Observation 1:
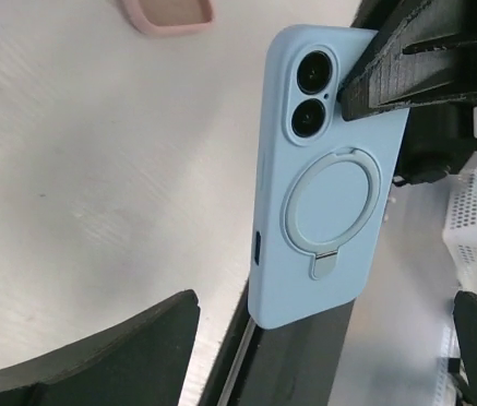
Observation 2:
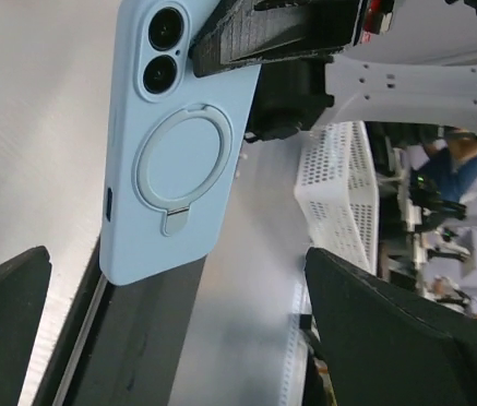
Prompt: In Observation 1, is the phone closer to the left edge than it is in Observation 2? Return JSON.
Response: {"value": "no"}

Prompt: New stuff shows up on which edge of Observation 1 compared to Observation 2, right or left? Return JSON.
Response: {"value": "left"}

